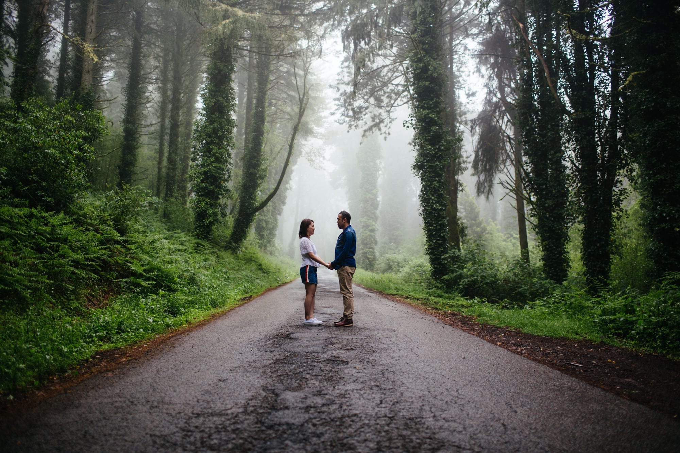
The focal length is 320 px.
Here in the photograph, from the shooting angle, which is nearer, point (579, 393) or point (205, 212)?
point (579, 393)

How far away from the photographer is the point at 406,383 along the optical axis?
3078mm

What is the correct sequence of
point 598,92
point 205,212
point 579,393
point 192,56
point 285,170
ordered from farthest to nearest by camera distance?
1. point 192,56
2. point 285,170
3. point 205,212
4. point 598,92
5. point 579,393

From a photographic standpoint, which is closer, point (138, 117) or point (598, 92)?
point (598, 92)

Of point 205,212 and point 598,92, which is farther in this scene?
point 205,212

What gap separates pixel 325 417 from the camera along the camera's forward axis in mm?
2357

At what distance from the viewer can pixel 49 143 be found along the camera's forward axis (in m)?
7.44

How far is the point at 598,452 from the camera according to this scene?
2.05 m

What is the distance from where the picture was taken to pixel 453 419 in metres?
2.39

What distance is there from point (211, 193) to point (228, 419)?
42.8 feet

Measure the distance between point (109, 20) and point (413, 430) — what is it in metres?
20.1

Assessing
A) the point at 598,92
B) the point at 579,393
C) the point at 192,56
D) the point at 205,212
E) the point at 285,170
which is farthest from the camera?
the point at 192,56

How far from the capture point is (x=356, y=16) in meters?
14.8

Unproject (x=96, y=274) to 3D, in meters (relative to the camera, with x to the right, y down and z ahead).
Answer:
(-5.06, 1.00, 6.69)

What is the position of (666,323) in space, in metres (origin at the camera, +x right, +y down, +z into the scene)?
(4.99, 1.48, 4.92)

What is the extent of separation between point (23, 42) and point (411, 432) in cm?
2200

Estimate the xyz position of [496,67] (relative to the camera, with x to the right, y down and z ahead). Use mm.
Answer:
(7992, -8088, 16375)

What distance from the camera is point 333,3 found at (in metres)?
15.7

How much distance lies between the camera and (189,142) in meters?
20.0

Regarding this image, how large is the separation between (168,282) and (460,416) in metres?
7.14

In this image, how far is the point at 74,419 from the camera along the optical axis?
89.4 inches

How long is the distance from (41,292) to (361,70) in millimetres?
18234

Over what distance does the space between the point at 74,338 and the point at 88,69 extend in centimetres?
1250
